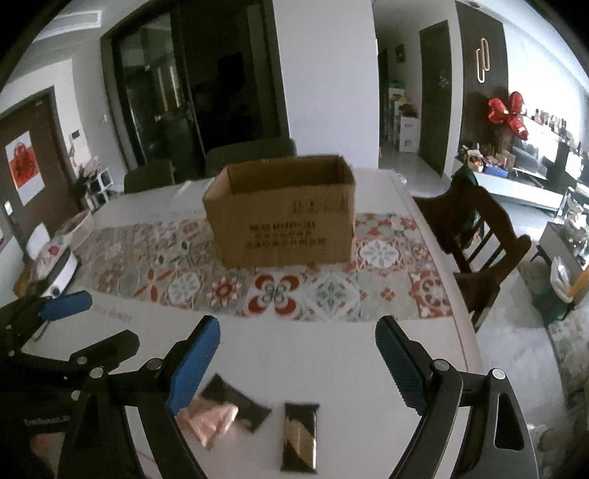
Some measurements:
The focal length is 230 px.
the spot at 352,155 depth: 138.9 centimetres
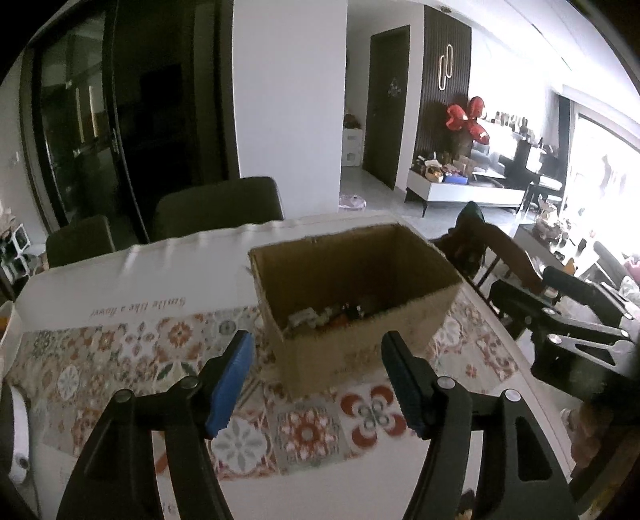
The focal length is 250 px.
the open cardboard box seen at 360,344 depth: 24.4 centimetres
